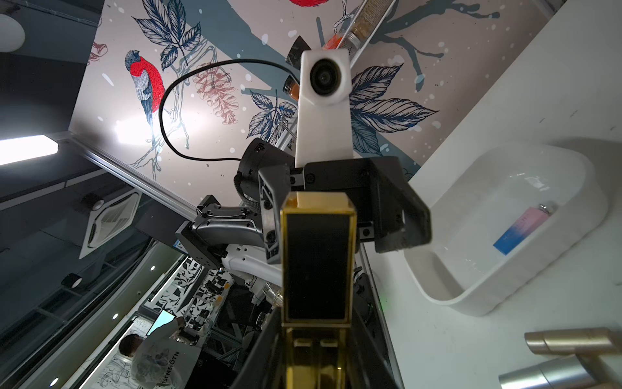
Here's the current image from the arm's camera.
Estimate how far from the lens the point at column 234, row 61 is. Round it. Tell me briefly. About 60 centimeters from the camera.
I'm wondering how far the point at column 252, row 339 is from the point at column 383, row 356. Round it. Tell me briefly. It's about 334 centimeters.
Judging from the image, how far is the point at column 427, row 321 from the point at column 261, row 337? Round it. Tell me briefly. About 39 centimeters.
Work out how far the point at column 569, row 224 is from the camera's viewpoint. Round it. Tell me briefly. Somewhere near 24 centimeters.
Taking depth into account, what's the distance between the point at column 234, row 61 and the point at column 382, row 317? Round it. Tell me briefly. I'd say 69 centimeters.
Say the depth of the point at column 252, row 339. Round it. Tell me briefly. 311 centimeters.
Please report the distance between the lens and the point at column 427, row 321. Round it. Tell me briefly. Roughly 36 centimeters.
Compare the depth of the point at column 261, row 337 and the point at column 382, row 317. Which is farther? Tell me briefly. The point at column 382, row 317.
